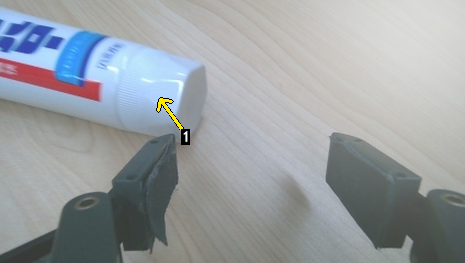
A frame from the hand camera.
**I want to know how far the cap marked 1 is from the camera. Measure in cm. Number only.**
9.6

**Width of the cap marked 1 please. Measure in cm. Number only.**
3.9

